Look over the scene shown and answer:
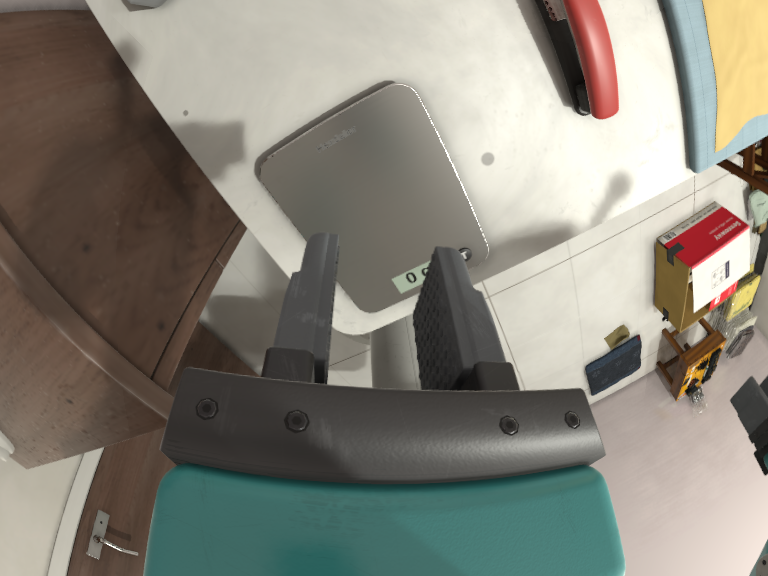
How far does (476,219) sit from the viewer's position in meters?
0.346

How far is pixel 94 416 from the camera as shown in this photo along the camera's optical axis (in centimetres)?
21.8

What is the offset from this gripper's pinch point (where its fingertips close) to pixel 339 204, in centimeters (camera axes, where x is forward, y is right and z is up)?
(19.6, -4.2, 7.8)

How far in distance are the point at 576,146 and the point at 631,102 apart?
0.097 meters

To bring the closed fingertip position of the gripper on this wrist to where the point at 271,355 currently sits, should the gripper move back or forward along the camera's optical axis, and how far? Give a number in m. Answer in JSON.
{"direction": "back", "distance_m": 0.057}

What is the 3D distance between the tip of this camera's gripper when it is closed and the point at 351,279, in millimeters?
253

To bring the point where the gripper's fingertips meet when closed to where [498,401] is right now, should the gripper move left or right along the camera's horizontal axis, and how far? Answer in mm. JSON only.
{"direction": "right", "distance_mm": 27}

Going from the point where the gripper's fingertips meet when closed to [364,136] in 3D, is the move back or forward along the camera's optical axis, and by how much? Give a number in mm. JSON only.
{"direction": "forward", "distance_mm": 157}

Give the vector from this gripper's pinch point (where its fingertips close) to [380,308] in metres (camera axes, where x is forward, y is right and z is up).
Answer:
(0.279, -0.003, -0.028)

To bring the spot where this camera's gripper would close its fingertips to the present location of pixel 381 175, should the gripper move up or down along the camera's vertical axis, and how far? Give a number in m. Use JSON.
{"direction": "up", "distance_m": 0.103}

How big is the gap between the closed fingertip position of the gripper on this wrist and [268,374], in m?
0.069

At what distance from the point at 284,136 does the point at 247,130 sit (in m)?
0.038

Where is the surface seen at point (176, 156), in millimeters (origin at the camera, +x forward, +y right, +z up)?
(365, -269, 171)

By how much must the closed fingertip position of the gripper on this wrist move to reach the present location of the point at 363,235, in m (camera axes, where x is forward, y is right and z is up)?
(0.218, -0.020, 0.051)

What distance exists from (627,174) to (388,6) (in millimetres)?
334

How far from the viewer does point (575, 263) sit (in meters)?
1.329

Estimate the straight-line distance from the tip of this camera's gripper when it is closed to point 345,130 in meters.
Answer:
0.208

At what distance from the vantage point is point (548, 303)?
145.6 centimetres

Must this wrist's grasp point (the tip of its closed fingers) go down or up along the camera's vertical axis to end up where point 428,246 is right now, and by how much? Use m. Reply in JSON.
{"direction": "up", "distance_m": 0.041}

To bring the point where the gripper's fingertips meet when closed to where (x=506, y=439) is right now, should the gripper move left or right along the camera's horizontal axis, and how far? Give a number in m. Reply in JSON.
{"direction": "right", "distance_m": 0.027}
